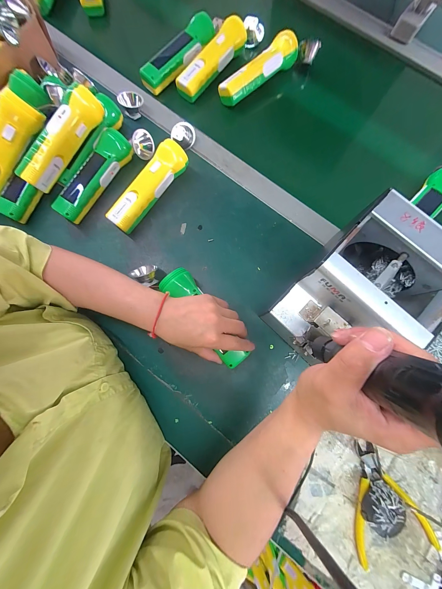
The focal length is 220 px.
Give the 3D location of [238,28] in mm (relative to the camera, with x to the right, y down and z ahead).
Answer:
(32, -495, 414)

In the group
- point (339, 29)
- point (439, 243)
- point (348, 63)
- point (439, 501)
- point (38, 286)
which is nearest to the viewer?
point (439, 243)

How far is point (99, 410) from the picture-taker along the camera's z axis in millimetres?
240

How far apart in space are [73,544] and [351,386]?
0.222m

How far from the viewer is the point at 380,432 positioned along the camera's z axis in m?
0.142

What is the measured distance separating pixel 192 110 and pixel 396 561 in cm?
80.7

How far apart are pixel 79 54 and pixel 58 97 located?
0.728 ft

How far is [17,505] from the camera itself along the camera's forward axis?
0.155 m

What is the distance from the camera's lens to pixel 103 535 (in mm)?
170

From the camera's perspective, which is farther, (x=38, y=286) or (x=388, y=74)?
(x=388, y=74)

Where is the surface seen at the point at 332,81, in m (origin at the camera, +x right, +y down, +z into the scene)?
(0.292, -0.555, 0.581)

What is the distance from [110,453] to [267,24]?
3.077ft

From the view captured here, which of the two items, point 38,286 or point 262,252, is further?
point 262,252

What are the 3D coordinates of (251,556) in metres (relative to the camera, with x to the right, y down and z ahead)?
(0.030, 0.252, 0.214)

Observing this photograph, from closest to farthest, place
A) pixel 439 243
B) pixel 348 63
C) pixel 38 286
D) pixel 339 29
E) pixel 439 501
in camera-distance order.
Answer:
1. pixel 439 243
2. pixel 38 286
3. pixel 439 501
4. pixel 339 29
5. pixel 348 63

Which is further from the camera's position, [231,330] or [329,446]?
[329,446]

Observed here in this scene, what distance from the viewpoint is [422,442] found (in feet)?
0.428

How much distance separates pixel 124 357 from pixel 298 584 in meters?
1.073

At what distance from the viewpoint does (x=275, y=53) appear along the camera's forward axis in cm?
40.3

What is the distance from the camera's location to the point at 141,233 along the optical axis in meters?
0.388

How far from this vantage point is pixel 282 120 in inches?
21.89

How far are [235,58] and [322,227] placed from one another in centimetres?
39.8

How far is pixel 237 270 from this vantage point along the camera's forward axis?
37.4 centimetres
